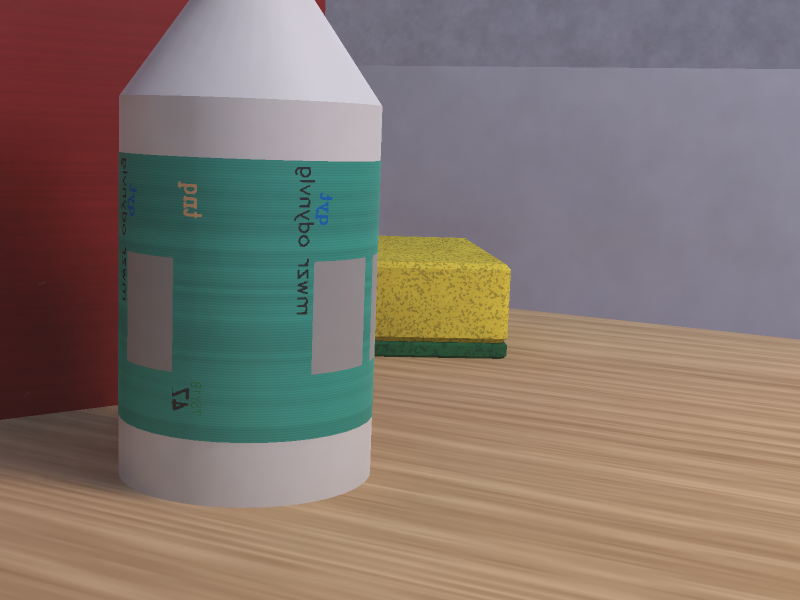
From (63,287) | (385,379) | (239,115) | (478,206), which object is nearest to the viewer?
(239,115)

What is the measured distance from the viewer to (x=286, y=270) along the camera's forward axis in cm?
25.5

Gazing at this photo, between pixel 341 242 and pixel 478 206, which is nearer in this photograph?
pixel 341 242

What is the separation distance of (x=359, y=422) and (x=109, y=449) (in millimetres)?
72

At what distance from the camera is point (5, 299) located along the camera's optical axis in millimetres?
326

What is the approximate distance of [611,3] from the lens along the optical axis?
278.4cm

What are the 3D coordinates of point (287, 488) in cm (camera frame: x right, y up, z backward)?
(-2.5, -4.3, -26.3)

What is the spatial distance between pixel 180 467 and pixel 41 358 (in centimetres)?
9.3

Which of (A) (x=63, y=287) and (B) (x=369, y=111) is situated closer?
(B) (x=369, y=111)

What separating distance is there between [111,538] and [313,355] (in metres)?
0.059

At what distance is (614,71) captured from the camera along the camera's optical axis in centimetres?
78.9

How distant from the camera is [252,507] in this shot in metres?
0.261

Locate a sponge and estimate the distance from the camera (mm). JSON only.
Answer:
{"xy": [440, 299], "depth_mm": 440}

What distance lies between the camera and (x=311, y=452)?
26.5 cm

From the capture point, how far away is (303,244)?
25.6 centimetres

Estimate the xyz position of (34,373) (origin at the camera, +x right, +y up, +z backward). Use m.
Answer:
(-0.105, -0.021, -0.334)

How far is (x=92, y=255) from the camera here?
340 millimetres

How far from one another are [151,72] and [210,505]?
9.8cm
